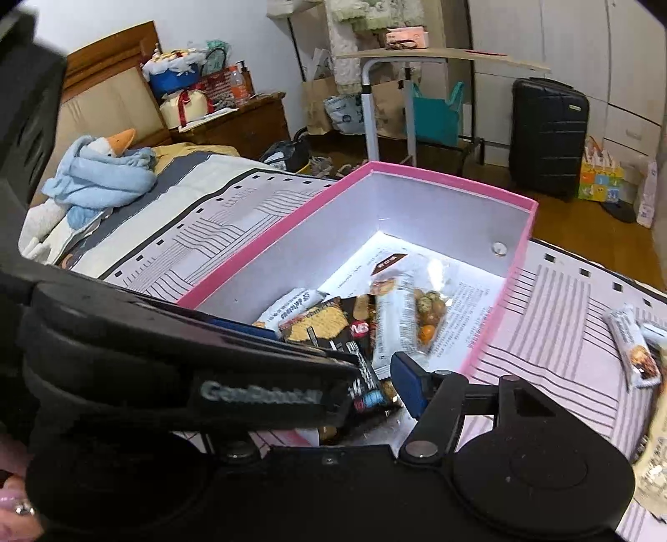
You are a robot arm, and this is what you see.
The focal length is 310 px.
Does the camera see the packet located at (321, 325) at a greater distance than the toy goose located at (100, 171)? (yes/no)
no
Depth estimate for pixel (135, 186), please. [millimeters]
The depth is 714 mm.
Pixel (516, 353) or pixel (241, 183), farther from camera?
Pixel (241, 183), I'd say.
